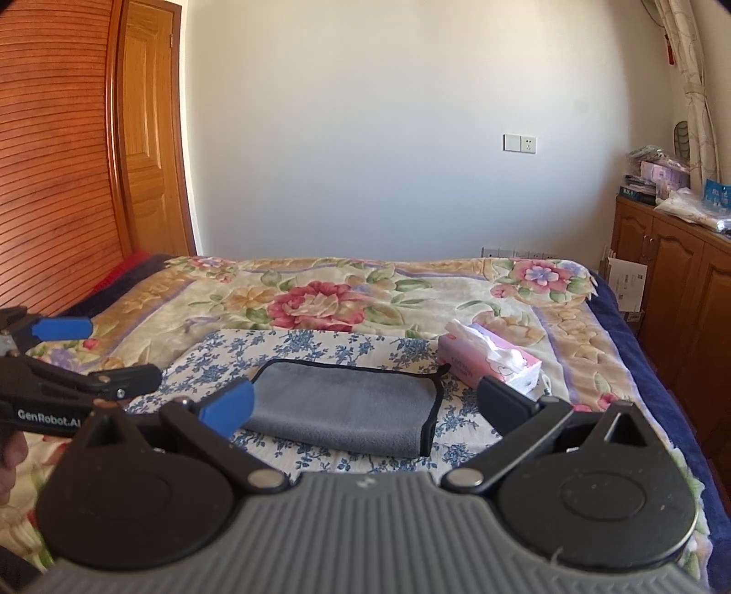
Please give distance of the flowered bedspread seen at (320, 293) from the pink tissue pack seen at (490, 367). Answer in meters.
0.56 m
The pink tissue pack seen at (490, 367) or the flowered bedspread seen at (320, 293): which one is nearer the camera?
The pink tissue pack
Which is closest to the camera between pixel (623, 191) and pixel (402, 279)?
Pixel (402, 279)
